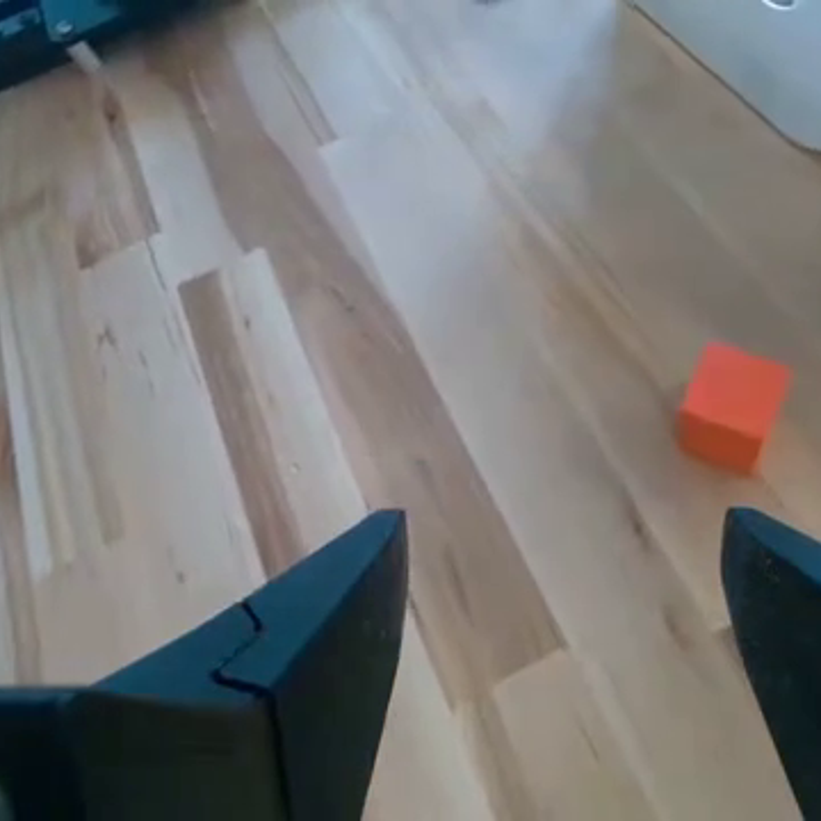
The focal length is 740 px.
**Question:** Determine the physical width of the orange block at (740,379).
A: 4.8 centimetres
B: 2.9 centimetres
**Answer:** B: 2.9 centimetres

